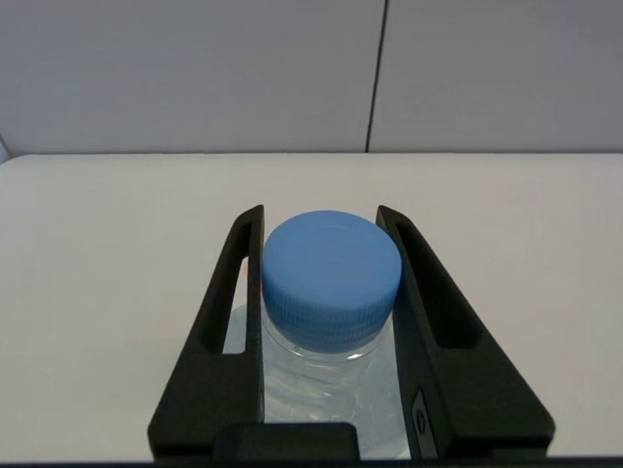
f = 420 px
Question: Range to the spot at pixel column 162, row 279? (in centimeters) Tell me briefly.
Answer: Close to 34.2 cm.

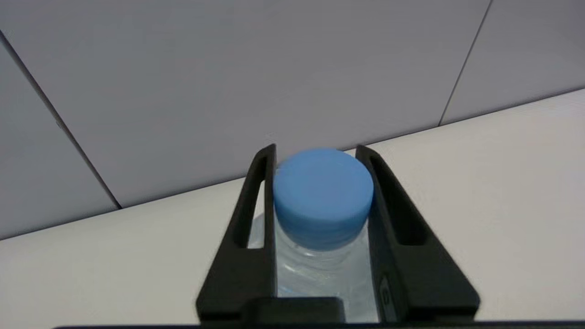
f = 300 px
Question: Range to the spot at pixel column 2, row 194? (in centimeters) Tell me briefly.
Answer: Close to 25.5 cm.

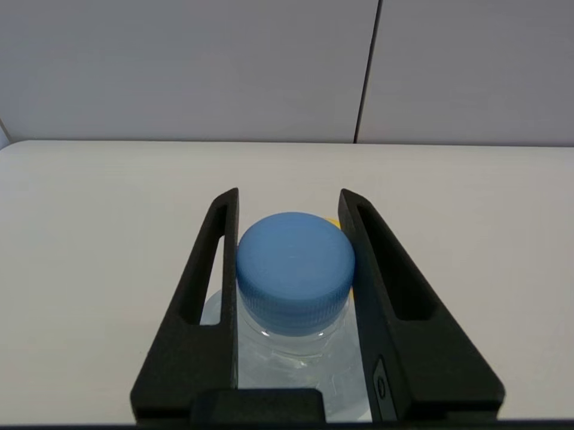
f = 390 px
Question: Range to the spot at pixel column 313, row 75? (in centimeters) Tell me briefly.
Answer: Close to 39.2 cm.

